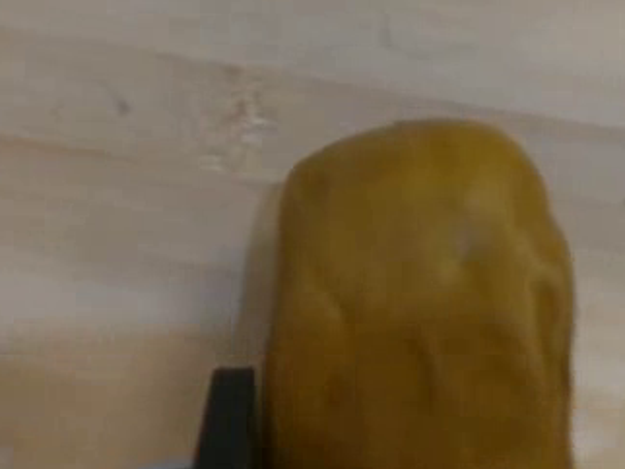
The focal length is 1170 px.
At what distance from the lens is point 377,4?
0.261 meters

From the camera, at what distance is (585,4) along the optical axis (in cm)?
25.9

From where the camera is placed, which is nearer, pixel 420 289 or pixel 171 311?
pixel 420 289

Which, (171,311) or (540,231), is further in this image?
(171,311)

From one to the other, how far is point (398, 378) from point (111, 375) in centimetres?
7.6

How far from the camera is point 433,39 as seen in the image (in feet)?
0.848

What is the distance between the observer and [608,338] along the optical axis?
0.243 meters

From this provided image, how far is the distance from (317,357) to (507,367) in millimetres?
31

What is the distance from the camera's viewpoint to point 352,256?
0.661 ft

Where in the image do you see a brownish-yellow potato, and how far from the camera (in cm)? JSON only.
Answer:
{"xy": [424, 316], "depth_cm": 19.4}

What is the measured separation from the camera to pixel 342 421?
19.4 cm

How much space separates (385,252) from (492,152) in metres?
0.027

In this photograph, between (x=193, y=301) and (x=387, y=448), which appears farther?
(x=193, y=301)

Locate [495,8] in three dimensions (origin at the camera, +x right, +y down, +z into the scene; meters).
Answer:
(0.041, -0.050, 0.259)

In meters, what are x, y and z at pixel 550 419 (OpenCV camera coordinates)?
(0.038, 0.030, 0.192)

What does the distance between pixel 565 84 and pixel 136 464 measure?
0.399ft

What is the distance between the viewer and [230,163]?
254mm

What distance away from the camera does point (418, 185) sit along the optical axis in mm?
203
